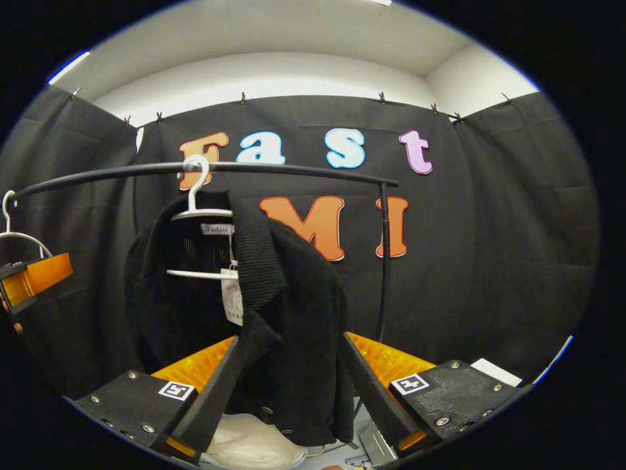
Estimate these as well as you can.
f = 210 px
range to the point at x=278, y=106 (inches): 38.6
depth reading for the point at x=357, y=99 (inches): 39.2
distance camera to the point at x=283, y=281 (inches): 9.1
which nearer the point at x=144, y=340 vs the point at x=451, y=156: point at x=144, y=340
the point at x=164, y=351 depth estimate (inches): 9.5
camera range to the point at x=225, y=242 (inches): 11.6
